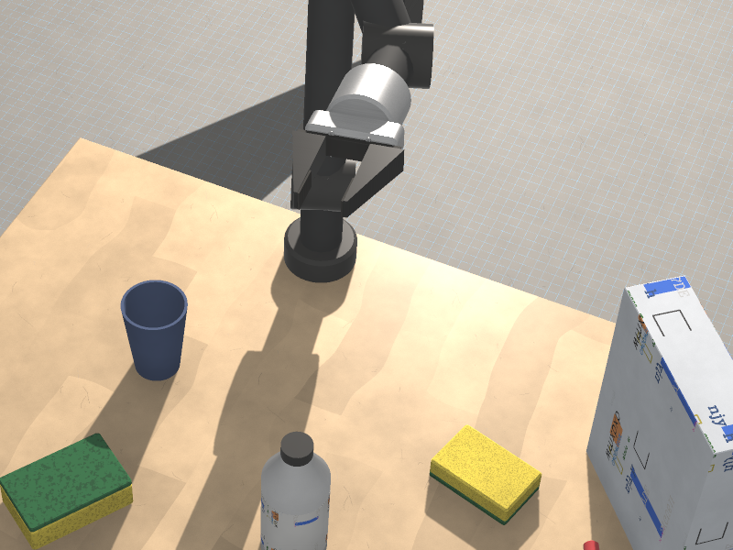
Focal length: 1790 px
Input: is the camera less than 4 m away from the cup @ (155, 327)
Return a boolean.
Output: True
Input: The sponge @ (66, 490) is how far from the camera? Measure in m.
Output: 1.72
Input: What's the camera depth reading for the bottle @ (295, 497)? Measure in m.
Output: 1.63
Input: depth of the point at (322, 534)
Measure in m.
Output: 1.69
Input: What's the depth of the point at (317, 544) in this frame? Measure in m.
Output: 1.70
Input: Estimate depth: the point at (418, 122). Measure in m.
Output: 3.25
